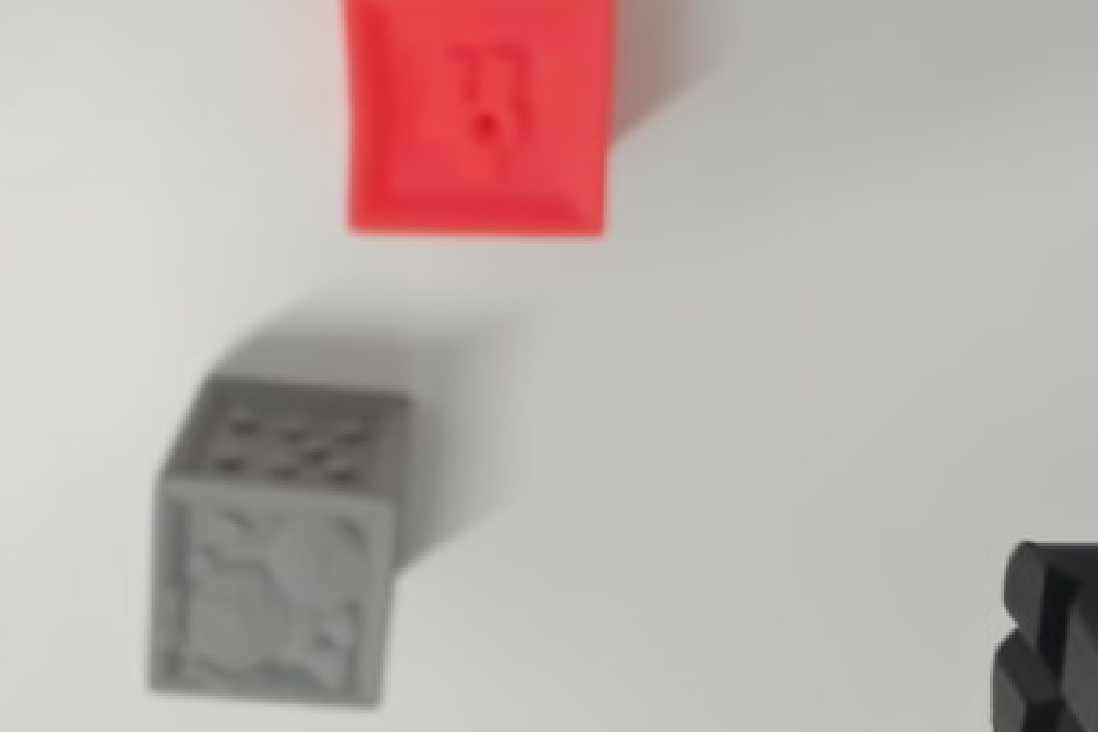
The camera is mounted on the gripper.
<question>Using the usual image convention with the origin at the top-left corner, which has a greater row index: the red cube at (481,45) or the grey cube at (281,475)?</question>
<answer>the grey cube</answer>
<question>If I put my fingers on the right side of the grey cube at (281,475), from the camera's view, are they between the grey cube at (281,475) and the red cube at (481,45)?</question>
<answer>yes</answer>
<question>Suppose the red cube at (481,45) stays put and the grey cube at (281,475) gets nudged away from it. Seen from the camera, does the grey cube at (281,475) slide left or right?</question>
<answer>left</answer>
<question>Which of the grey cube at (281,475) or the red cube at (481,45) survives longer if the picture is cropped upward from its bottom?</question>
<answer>the red cube</answer>
